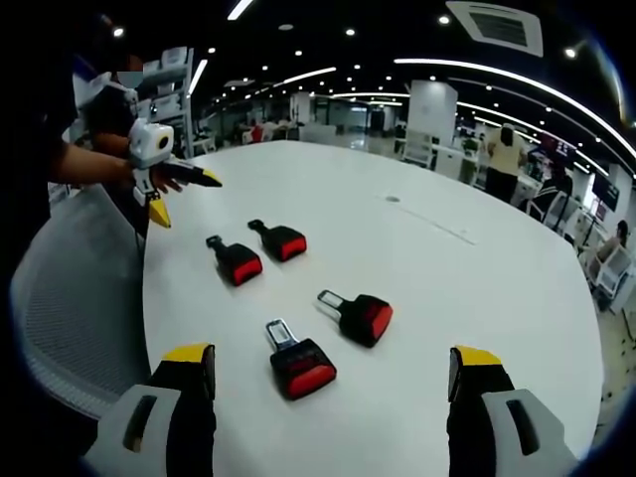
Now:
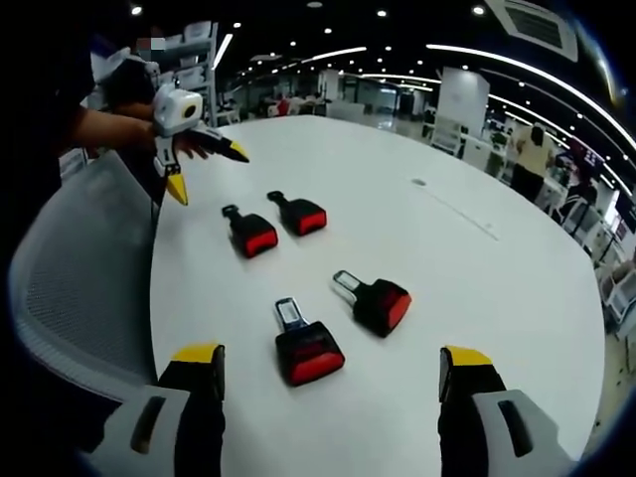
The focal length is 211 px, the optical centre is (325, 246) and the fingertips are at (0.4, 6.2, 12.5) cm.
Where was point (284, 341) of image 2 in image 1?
[278, 359]
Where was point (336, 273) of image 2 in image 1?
[320, 293]
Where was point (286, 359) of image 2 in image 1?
[282, 375]
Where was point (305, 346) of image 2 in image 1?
[298, 362]
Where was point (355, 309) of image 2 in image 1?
[340, 324]
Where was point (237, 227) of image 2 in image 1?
[222, 256]
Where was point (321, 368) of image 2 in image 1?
[315, 380]
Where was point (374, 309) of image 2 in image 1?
[358, 323]
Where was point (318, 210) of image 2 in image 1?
[298, 235]
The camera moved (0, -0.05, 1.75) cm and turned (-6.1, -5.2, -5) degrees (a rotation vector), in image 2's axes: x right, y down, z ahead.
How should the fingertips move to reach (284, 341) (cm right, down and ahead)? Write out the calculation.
In image 1: (278, 359)
Lens distortion: too large to triangulate
Estimated depth ≈ 17.0 cm
Right of the camera ≈ -3.5 cm
Down from the camera ≈ 8.3 cm
From the fingertips = (right, down, depth) - fingertips = (-3.5, 8.3, 17.0) - (0.4, 6.2, 12.5) = (-3.9, 2.1, 4.5) cm
If I closed now, would that point be between the fingertips? no
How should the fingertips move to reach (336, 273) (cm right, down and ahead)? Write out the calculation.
In image 1: (320, 293)
Lens distortion: small
Corrected for the turn = (320, 293) rotated by (6.1, 5.2, 5) degrees = (336, 270)
Shift in y = 270 - 273 = -3 px, too small to triangulate
Estimated depth ≈ 24.7 cm
Right of the camera = (x - centre x) * depth / focal length = (336 - 325) * 24.7 / 211 = 1.3 cm
Down from the camera = (y - centre y) * depth / focal length = (273 - 246) * 24.7 / 211 = 3.2 cm
From the fingertips = (right, down, depth) - fingertips = (1.3, 3.2, 24.7) - (0.4, 6.2, 12.5) = (0.9, -3.0, 12.2) cm
If I closed now, would that point be between the fingertips? no
